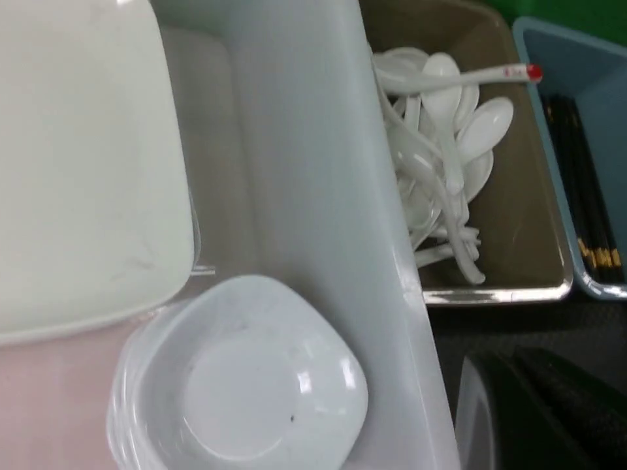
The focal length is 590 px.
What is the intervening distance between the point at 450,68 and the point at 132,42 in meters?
0.323

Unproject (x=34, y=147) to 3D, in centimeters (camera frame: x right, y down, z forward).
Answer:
(-16.5, -5.2, 34.3)

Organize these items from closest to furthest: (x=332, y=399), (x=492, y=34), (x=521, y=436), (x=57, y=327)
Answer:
(x=521, y=436) < (x=57, y=327) < (x=332, y=399) < (x=492, y=34)

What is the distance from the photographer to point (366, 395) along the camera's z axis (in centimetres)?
34.5

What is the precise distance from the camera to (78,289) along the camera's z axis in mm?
315

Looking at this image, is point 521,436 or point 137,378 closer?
point 521,436

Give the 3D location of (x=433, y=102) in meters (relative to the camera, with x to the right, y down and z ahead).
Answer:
(0.112, -0.125, 0.564)

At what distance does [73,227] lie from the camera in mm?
331

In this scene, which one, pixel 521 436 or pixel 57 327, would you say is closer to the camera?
pixel 521 436

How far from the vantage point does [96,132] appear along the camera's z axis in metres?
0.362

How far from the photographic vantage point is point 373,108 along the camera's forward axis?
14.62 inches

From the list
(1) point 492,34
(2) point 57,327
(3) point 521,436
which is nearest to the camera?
(3) point 521,436

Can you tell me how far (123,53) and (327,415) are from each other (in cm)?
25.9

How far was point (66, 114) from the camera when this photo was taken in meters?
0.358

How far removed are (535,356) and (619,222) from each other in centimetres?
69.5

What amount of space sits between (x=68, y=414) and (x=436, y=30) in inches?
18.62

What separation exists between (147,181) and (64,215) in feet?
0.172

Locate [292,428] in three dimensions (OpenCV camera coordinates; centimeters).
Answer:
(-1.2, 11.4, 34.6)

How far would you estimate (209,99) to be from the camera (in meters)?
0.492

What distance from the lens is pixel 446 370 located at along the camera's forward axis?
535 mm

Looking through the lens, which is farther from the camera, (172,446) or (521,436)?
(172,446)

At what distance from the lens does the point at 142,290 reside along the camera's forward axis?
32.4cm

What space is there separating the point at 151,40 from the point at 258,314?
0.187 m
